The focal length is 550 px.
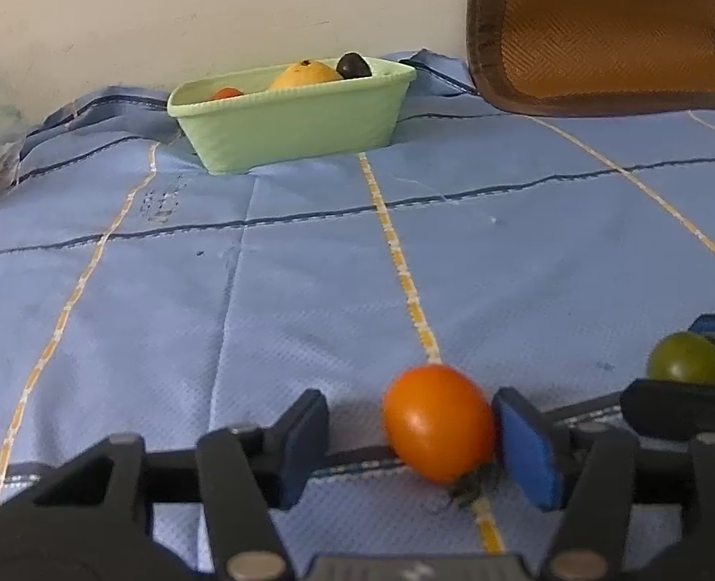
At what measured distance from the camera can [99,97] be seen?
18.19 inches

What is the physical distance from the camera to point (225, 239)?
27.2 centimetres

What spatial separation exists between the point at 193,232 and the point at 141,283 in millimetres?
49

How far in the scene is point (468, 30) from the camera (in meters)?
0.495

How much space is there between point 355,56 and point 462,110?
11.8 centimetres

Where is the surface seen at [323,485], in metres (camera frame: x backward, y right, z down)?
(-0.146, -0.010, 0.054)

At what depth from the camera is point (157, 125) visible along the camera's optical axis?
17.67 inches

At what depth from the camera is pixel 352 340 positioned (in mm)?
197

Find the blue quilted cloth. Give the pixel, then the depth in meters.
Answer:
(256, 302), 0.223 meters

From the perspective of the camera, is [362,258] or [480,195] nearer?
[362,258]

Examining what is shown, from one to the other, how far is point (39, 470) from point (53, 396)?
0.036 metres

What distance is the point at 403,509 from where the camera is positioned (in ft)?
0.448

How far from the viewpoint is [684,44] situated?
521mm

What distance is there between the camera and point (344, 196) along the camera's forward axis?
0.301 meters

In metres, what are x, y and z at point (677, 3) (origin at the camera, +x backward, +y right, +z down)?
(-0.496, 0.368, -0.341)

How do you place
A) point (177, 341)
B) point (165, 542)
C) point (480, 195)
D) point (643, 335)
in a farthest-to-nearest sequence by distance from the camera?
1. point (480, 195)
2. point (177, 341)
3. point (643, 335)
4. point (165, 542)

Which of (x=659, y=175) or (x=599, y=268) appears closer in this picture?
(x=599, y=268)

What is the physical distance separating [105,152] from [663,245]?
407 mm

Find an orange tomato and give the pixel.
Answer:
(437, 420)
